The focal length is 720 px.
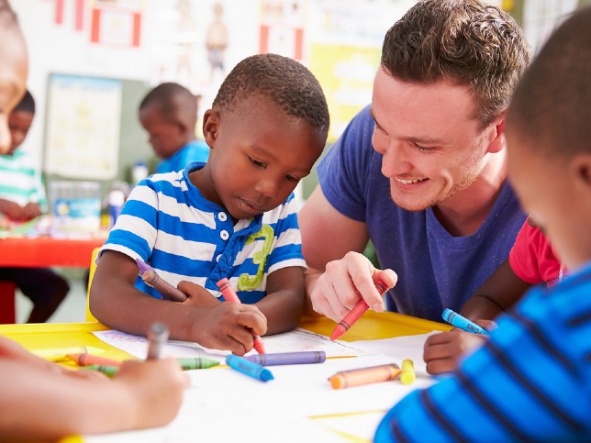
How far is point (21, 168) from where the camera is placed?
3.06 metres

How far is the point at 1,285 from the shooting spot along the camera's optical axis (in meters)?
2.58

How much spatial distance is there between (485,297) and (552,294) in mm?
738

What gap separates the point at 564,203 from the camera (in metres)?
0.48

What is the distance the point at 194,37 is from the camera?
430 cm

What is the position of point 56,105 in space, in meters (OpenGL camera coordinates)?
(-1.35, 0.65, -4.05)

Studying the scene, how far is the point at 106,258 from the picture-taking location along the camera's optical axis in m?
1.04

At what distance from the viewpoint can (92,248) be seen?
6.81 feet

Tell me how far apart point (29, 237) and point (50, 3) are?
235cm

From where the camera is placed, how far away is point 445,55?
1.10 m

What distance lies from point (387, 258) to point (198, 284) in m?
0.48

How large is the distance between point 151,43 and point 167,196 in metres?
3.33

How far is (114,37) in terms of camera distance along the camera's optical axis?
415 cm

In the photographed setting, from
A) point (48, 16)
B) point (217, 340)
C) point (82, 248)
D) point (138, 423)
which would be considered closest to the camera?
point (138, 423)

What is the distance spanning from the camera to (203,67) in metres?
4.32

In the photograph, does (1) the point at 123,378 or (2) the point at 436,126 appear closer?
(1) the point at 123,378

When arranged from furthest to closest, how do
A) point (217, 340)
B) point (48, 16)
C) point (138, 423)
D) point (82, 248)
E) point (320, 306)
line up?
point (48, 16) → point (82, 248) → point (320, 306) → point (217, 340) → point (138, 423)

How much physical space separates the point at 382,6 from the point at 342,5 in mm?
277

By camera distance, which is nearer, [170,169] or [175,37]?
[170,169]

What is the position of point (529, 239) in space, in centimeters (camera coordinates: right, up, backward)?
(34, -3, -105)

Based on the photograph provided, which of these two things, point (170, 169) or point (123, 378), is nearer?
point (123, 378)

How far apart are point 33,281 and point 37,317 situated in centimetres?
15

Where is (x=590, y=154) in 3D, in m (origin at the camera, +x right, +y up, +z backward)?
(0.19, 0.04, -0.45)
